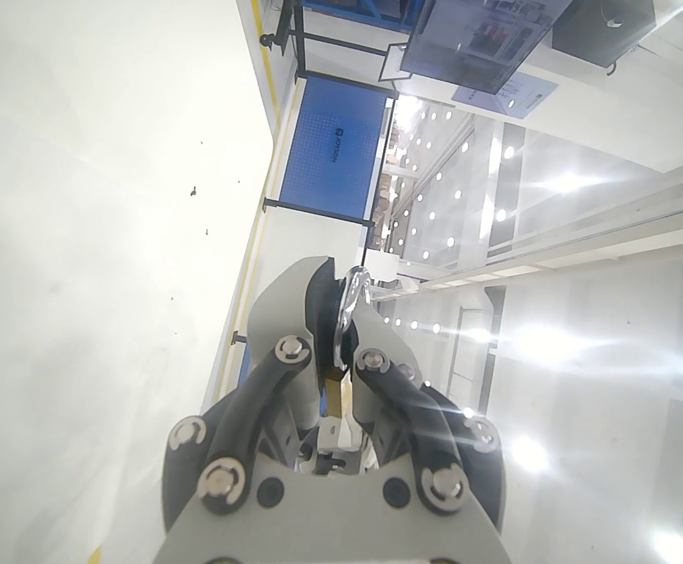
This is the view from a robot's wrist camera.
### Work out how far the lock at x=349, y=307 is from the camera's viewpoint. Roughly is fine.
11 centimetres.

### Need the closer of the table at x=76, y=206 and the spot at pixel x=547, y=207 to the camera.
Looks like the table at x=76, y=206.

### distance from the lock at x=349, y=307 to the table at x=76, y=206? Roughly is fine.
My estimate is 19 centimetres.

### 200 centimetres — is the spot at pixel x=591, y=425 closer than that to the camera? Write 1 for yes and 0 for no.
0

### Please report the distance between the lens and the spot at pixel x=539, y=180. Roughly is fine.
Somewhere near 413 centimetres.

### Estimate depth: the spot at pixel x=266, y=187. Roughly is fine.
Close to 305 centimetres.

